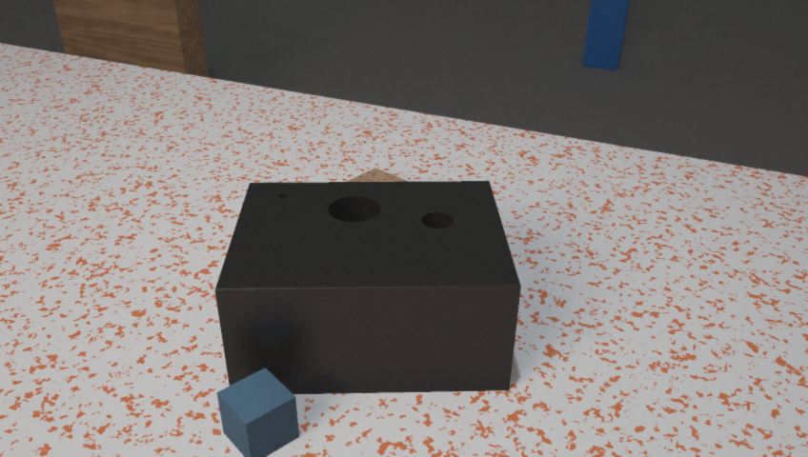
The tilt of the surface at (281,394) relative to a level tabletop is 0 degrees.
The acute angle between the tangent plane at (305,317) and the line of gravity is 0 degrees.
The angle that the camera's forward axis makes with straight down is 59 degrees.
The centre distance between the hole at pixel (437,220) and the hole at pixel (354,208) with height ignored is 4 centimetres.
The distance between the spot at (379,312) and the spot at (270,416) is 6 centimetres.
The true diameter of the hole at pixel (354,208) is 3 centimetres.
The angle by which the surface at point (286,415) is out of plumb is 0 degrees.
